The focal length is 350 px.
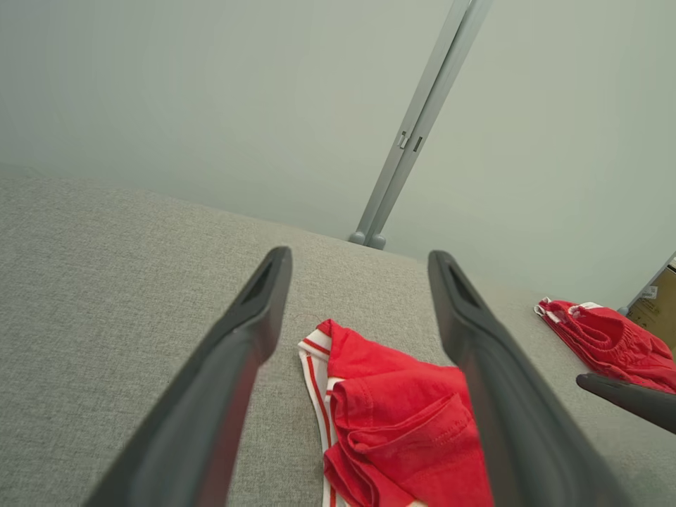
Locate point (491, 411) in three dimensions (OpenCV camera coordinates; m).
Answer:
(0.031, 0.032, 0.069)

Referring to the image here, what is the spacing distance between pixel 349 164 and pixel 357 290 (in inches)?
16.26

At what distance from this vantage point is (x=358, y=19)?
0.573 m

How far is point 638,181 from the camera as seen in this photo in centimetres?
80.2

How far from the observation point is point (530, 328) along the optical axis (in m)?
0.436

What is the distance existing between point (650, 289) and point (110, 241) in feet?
4.646

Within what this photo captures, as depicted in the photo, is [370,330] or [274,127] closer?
[370,330]

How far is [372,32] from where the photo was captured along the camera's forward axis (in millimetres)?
586

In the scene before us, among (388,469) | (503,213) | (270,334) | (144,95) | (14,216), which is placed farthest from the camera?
(503,213)

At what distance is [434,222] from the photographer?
0.812 m

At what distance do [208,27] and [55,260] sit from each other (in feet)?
1.550

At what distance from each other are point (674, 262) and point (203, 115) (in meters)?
1.447

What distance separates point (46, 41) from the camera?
1.739 ft

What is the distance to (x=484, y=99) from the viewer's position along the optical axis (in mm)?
669

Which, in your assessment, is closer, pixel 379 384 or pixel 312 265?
pixel 379 384

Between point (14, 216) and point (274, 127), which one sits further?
point (274, 127)

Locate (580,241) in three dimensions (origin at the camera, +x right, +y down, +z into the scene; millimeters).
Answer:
(638, -29, 888)

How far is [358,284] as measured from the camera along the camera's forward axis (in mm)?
377

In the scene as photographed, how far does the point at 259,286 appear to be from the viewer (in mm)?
93

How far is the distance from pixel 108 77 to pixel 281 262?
0.665 m

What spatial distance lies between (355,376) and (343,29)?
22.62 inches

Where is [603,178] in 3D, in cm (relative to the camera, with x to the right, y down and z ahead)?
(62.8, -17.7, 79.0)

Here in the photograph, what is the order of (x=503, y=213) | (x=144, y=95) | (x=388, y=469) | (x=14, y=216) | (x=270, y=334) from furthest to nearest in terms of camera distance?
(x=503, y=213)
(x=144, y=95)
(x=14, y=216)
(x=388, y=469)
(x=270, y=334)
